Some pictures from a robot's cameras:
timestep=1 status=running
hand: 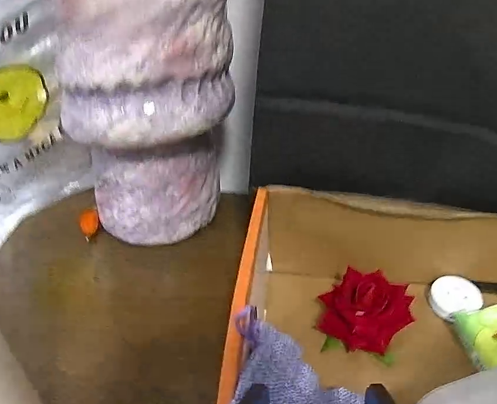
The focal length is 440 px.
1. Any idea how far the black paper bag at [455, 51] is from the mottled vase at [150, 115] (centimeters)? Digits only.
19.7
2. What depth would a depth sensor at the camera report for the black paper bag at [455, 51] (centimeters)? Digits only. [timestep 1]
24.1
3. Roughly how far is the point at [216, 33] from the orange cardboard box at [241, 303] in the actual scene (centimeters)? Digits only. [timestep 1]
18.3
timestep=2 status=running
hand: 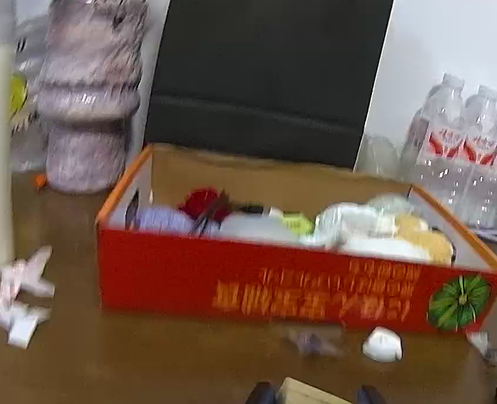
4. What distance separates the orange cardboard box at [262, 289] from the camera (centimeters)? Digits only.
31.4
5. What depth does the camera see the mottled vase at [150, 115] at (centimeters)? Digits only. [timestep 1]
28.3
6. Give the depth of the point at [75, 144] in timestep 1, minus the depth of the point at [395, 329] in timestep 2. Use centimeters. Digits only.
5.6
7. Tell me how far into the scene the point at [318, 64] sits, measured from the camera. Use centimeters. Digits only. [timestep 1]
26.1
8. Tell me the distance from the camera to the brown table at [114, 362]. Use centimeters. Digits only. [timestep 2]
26.8
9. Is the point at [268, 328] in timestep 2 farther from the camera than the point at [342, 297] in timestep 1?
yes
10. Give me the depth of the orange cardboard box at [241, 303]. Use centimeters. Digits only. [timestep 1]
20.1
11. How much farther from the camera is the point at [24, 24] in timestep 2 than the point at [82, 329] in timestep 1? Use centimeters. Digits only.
22.7
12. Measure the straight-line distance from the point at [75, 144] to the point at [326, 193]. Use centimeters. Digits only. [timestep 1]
24.5
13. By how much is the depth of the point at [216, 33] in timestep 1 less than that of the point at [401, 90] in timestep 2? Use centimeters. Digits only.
32.7
